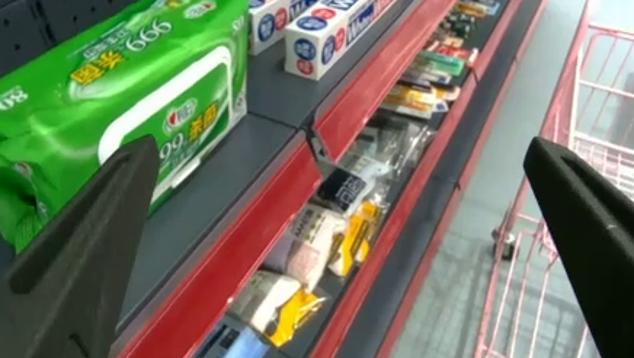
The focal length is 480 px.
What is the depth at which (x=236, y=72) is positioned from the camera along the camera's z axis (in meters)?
0.346

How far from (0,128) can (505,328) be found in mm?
1297

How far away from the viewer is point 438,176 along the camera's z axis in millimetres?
1445

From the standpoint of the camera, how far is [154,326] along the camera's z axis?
0.272 metres

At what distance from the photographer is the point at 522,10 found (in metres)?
2.080

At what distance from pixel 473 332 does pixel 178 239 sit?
44.66 inches

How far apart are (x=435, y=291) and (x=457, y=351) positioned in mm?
171

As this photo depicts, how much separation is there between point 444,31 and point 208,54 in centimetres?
114.9

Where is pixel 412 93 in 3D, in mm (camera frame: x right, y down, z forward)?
(218, -194, 1098)

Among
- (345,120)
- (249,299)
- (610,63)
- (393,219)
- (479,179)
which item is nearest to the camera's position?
(345,120)

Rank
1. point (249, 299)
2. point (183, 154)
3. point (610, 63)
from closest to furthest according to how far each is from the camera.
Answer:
point (183, 154) → point (249, 299) → point (610, 63)

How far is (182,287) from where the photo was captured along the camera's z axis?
0.287 m

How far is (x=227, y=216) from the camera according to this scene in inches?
12.65

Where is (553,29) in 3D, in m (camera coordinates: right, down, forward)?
(1.154, -0.727, 2.342)

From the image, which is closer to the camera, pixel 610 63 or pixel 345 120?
pixel 345 120

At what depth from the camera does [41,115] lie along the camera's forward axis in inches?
8.98

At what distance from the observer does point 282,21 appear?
47.5cm

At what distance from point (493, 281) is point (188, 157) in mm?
1144

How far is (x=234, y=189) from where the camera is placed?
337mm

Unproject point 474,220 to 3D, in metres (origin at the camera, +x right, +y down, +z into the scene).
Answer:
(0.497, 0.130, 1.519)

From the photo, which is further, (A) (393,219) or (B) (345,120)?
(A) (393,219)

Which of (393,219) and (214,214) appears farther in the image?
(393,219)

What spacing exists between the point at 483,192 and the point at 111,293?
1.615 m
